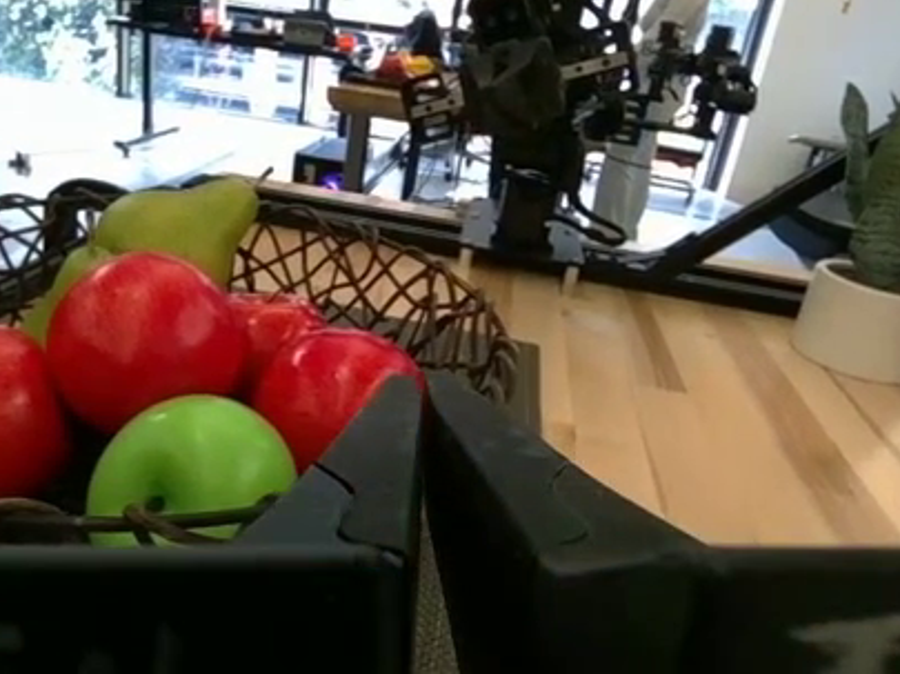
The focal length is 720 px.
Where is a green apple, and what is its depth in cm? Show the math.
Location: (198, 459)
Endpoints: (101, 457), (290, 451)
Size in the image = sqrt((290 - 101)^2 + (457 - 451)^2) = 189 px
True size: about 7.1 cm
Distance from the camera = focal length * true size / size in the image = 720 * 7.1 / 189 = 27.0 cm
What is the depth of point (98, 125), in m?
4.129
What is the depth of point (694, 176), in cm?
389.0
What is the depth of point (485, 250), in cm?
72.6
